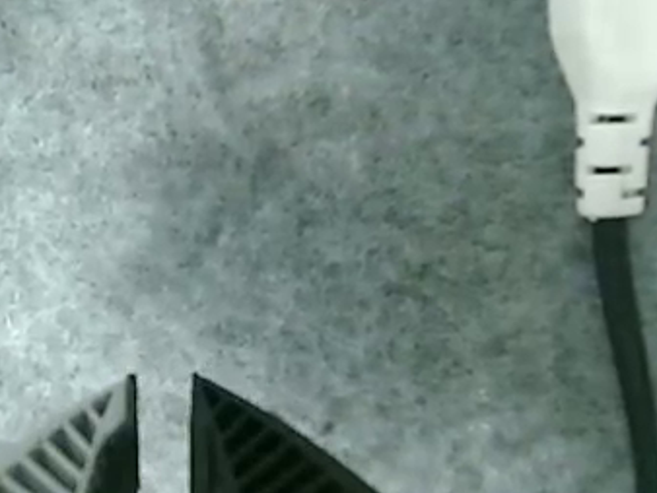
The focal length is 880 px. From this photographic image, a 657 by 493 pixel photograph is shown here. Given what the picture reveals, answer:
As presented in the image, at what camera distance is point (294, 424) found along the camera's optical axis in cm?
14.6

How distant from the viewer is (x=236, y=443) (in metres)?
0.11

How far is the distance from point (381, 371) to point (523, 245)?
0.097 feet

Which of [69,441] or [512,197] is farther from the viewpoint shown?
[512,197]

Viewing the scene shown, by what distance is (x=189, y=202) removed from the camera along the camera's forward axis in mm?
148

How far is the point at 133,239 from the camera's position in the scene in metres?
0.15

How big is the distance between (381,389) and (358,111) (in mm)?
45

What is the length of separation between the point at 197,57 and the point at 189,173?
20mm

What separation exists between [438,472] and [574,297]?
3.4 centimetres

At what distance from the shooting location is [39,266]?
0.506ft

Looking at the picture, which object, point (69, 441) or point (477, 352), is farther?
point (477, 352)

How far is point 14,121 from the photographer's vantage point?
0.15m

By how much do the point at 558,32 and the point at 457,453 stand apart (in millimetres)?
65

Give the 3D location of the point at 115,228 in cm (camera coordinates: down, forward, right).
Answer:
(-0.3, 15.1, -3.7)

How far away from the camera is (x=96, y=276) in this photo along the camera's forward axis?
15.2 centimetres

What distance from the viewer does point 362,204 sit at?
14.3 centimetres

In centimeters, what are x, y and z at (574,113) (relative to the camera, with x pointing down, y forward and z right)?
(-2.0, 13.6, 3.6)

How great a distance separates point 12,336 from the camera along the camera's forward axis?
6.14 inches

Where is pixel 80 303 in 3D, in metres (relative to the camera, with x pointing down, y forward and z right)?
(0.010, 0.153, -0.044)

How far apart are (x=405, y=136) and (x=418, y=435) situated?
0.05 metres

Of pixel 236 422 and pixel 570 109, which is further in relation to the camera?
pixel 570 109
